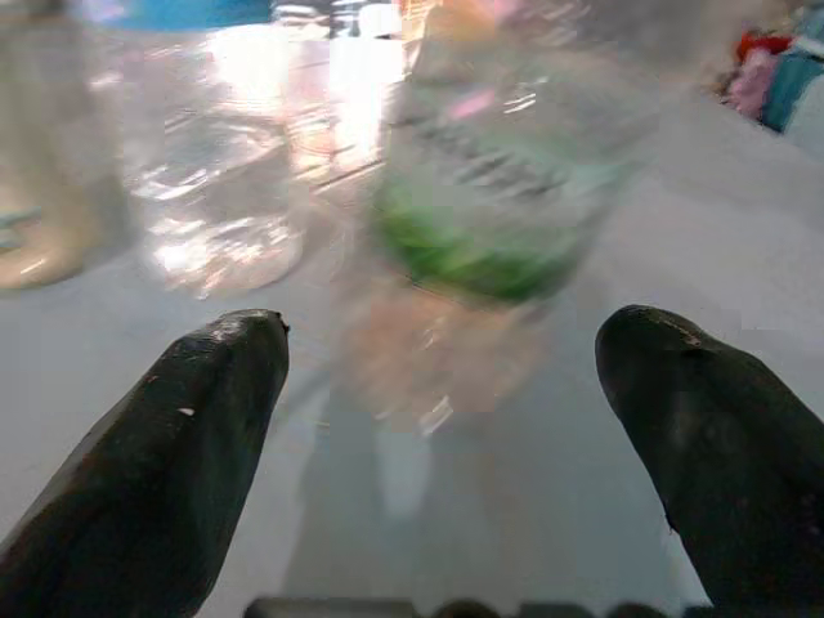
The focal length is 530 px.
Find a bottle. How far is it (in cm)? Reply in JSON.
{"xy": [187, 74], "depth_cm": 15.0}
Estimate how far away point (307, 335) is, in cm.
18.4
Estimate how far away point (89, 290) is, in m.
0.20
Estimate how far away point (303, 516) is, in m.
0.13
